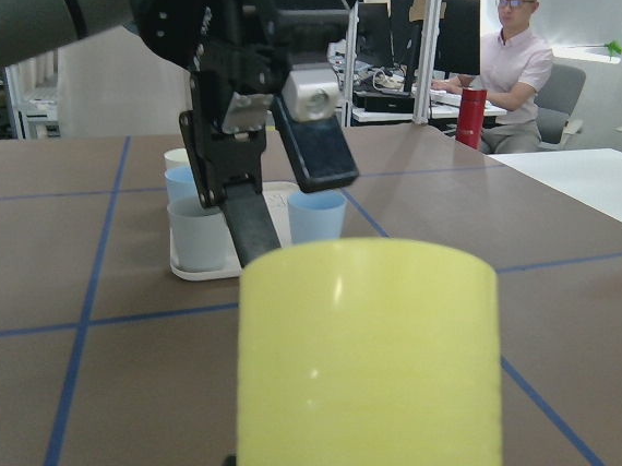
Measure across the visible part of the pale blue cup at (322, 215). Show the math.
Physical size ≈ 6.9 cm
Opposite edges: (289, 218), (344, 214)
Size in pixels = sqrt((344 - 289)^2 + (218 - 214)^2) = 55 px
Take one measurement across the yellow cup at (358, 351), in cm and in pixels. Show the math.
Physical size ≈ 6.8 cm
Opposite edges: (239, 351), (499, 351)
Size in pixels = 499 - 239 = 260 px
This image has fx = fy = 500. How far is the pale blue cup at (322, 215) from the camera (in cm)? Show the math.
Distance from the camera = focal length * physical size / size in pixels = 500 * 6.9 / 55 = 62.7 cm
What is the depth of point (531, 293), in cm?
61.1
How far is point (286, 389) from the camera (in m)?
0.120
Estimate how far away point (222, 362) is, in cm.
48.1
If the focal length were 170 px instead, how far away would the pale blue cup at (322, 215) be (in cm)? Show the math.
Distance from the camera = focal length * physical size / size in pixels = 170 * 6.9 / 55 = 21.3 cm
